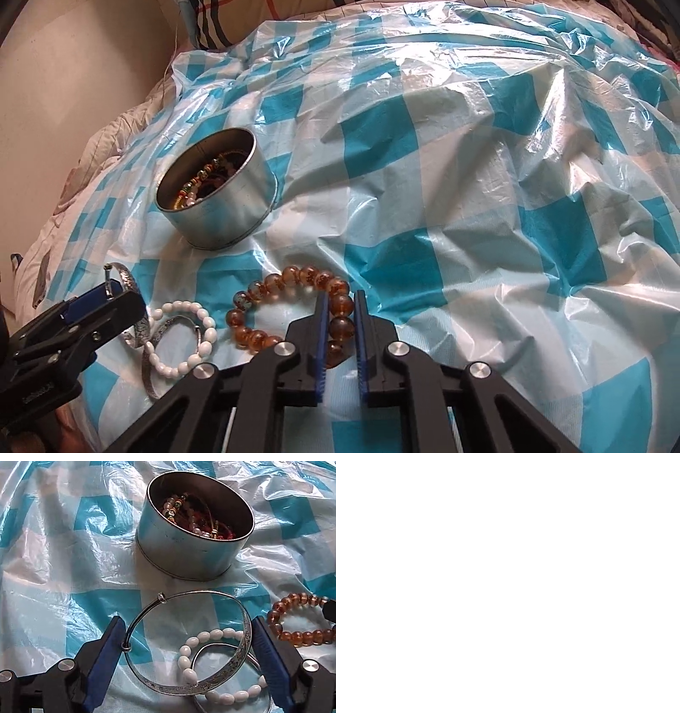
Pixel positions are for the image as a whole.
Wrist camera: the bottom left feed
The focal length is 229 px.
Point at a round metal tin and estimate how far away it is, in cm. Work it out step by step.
Position in the image: (188, 553)
Edges: (141, 514), (246, 540)
Size in pixels = sqrt((246 - 141)^2 + (540 - 514)^2) = 108 px
Actual size ≈ 8.6 cm
Depth = focal length * actual size / size in pixels = 229 * 8.6 / 108 = 18.2 cm
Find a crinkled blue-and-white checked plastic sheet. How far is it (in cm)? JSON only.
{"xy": [39, 527], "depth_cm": 17.5}
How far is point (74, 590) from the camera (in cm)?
15.6
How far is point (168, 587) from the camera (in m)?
0.183
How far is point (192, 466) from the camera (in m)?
0.298
